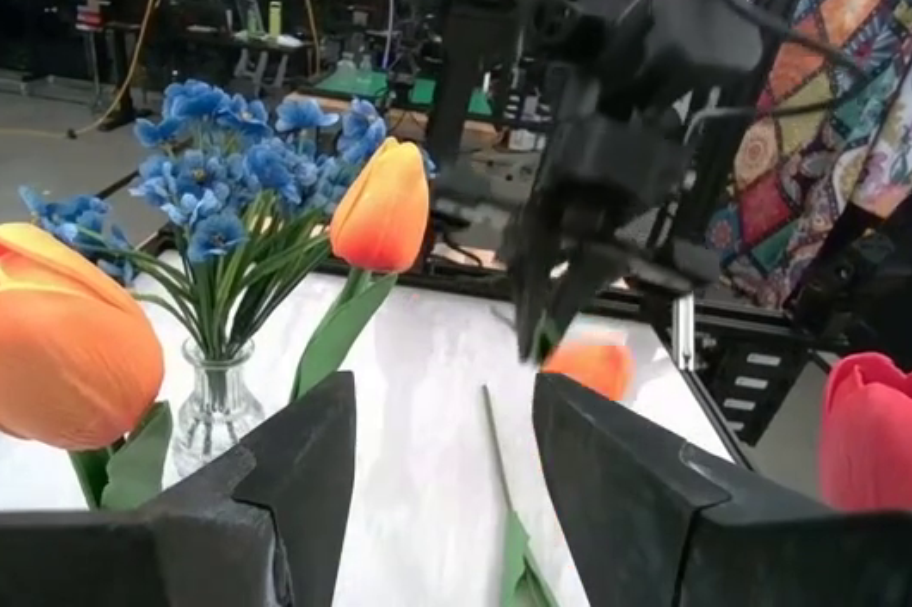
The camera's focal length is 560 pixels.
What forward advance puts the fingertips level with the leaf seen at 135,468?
0.4 inches
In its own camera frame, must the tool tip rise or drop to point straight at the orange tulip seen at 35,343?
up
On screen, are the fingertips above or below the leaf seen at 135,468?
above
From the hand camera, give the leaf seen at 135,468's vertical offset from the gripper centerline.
down 0.9 inches
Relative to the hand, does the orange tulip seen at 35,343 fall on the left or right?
left
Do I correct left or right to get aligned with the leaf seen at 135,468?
left
